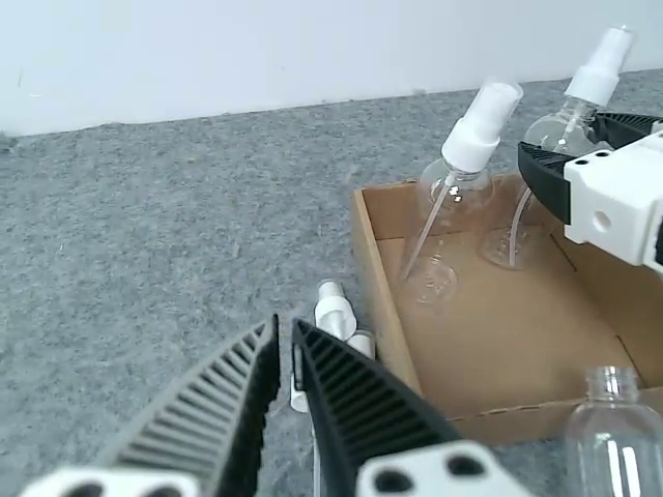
From the camera's viewpoint, the farther of the capped bottle at (565, 128) and the spot at (208, 107) is the spot at (208, 107).
From the look of it, the spot at (553, 355) is thirty-two centimetres from the camera.
The actual distance between the capped bottle at (565, 128) and the spot at (450, 446) is close to twenty-seven centimetres.
The range from the camera to the spot at (382, 114) is fifty-three centimetres.
The spot at (155, 185) appears at a camera distance of forty-five centimetres.
Measured from the camera, the spot at (450, 446) is eight centimetres away.
The z-distance from the camera to the spot at (59, 216) is forty-three centimetres.
From the spot at (59, 216) to the spot at (208, 107) it is twenty-one centimetres.
